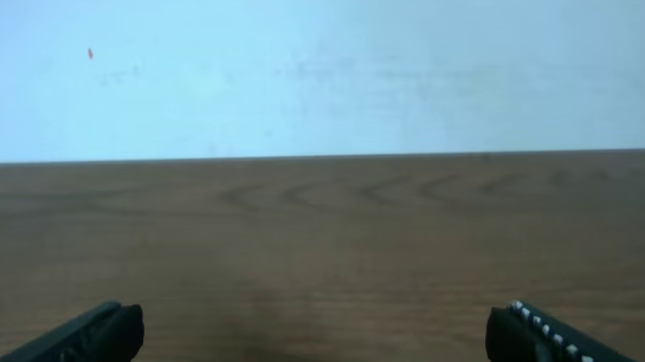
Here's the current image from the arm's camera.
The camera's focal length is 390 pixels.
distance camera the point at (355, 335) 38 cm.
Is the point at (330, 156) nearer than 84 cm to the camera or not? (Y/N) Y.
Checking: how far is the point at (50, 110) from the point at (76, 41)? 11 cm.
